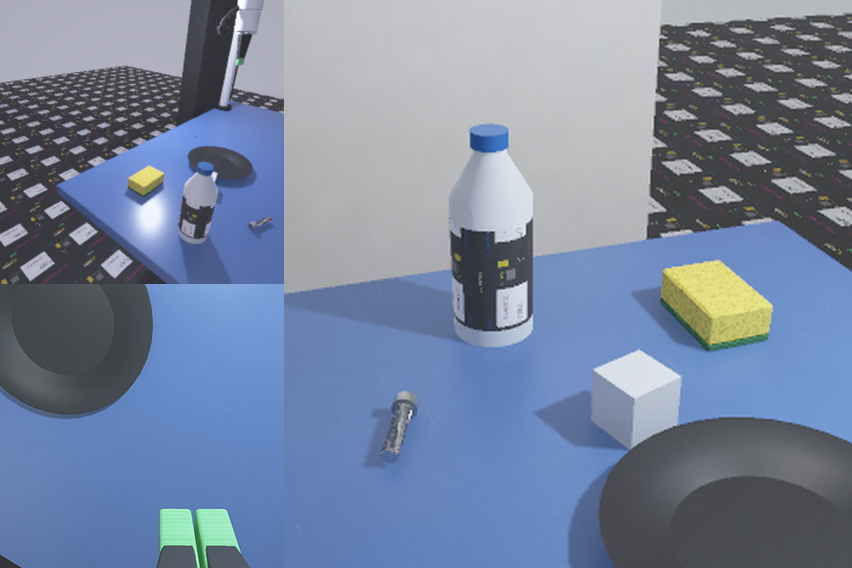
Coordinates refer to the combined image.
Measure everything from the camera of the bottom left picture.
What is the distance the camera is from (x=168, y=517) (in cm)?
9.7

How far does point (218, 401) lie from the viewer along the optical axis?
0.398m

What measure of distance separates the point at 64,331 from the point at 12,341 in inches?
2.48

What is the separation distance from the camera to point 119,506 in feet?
1.526

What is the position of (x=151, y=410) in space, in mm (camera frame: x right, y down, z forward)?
(11, -19, 410)

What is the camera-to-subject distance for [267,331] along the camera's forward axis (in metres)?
0.365

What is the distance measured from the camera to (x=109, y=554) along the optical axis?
497 mm

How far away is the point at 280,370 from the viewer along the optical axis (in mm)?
378

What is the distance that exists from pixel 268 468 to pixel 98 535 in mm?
251

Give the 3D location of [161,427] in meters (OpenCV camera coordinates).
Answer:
(0.024, 0.002, 0.417)

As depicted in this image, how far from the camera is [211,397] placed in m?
0.397

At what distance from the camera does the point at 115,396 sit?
0.388 meters

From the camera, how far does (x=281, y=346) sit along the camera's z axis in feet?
1.210

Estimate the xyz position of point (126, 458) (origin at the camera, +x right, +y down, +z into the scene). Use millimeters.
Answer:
(-20, 42, 437)
